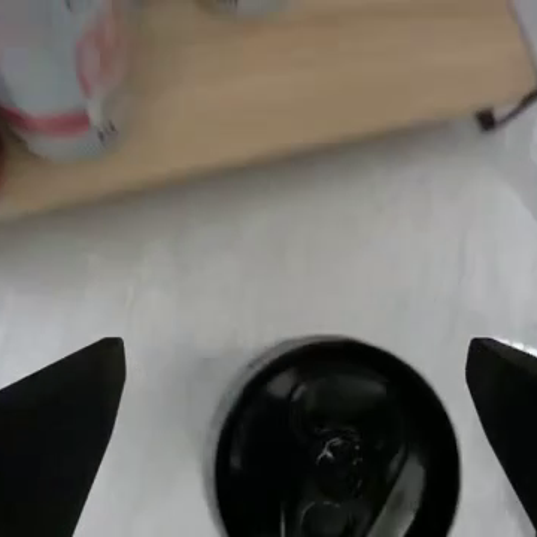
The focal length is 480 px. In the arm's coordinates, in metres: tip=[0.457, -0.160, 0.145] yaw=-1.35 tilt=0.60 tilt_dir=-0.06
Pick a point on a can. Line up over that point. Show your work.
Can: pixel (39, 46)
Where the gripper would land: (292, 357)
Offset right in the picture ~ -0.067 m
Offset up in the picture ~ 0.087 m
Picture right, in the arm's axes = (cos(yaw), sin(yaw)) = (cos(-1.35), sin(-1.35)) = (0.219, -0.976)
Picture up, in the arm's axes = (-sin(yaw), cos(yaw)) = (0.976, 0.219)
Move = offset right * picture right + offset up * picture up = -0.067 * (0.219, -0.976) + 0.087 * (0.976, 0.219) = (0.070, 0.084) m
Goal = tip + move = (0.457, -0.160) + (0.070, 0.084) = (0.527, -0.076) m
Length of the move = sqrt(0.070**2 + 0.084**2) = 0.109 m
Lined up before the move (within 0.02 m)? 0.109 >= 0.02, so no
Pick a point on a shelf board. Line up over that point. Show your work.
Shelf board: pixel (337, 72)
Where the gripper would land: (292, 357)
Offset right in the picture ~ 0.055 m
Offset up in the picture ~ 0.150 m
Picture right, in the arm's axes = (cos(yaw), sin(yaw)) = (cos(-1.35), sin(-1.35)) = (0.219, -0.976)
Picture up, in the arm's axes = (-sin(yaw), cos(yaw)) = (0.976, 0.219)
Move = offset right * picture right + offset up * picture up = 0.055 * (0.219, -0.976) + 0.150 * (0.976, 0.219) = (0.158, -0.021) m
Goal = tip + move = (0.457, -0.160) + (0.158, -0.021) = (0.615, -0.181) m
Length of the move = sqrt(0.158**2 + (-0.021)**2) = 0.159 m
Lined up before the move (within 0.02 m)? 0.159 >= 0.02, so no
